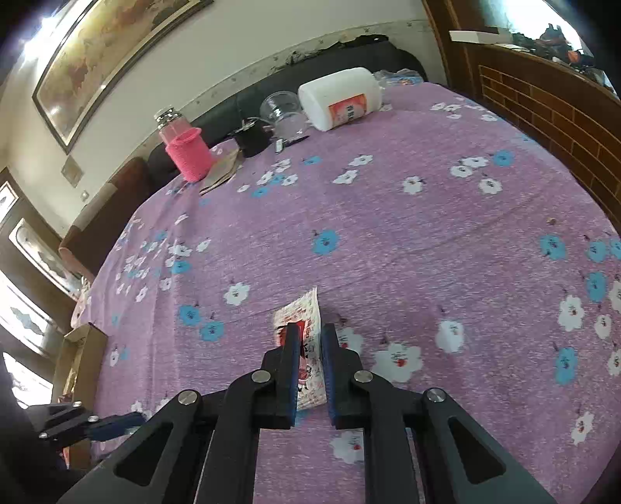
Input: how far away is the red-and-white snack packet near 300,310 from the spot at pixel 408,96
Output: approx. 40.9 cm
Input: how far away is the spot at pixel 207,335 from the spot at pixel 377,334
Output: approx. 13.6 cm
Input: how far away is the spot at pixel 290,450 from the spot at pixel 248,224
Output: approx. 21.8 cm
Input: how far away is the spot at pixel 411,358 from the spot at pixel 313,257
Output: approx. 10.5 cm
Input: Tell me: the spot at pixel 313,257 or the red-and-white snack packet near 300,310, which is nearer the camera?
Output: the red-and-white snack packet near 300,310
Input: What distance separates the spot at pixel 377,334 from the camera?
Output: approx. 12.9 cm
